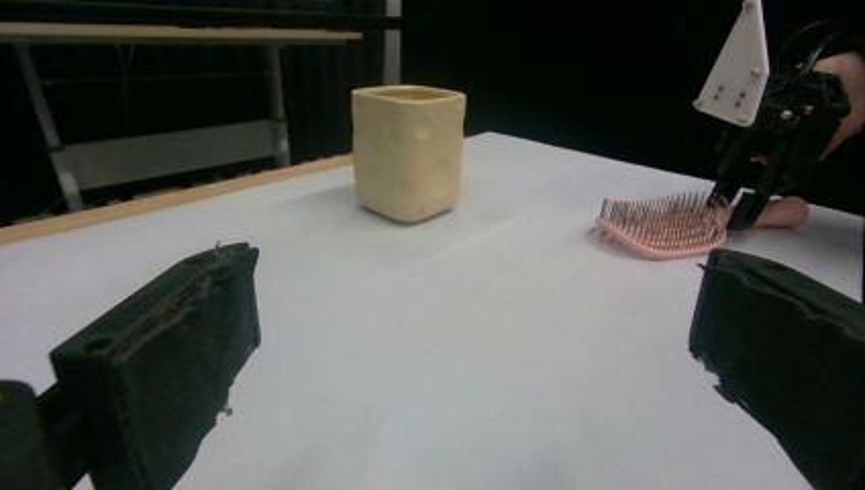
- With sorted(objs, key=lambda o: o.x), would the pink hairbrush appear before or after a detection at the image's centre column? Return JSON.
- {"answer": "after"}
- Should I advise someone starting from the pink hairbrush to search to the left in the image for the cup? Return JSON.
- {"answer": "yes"}
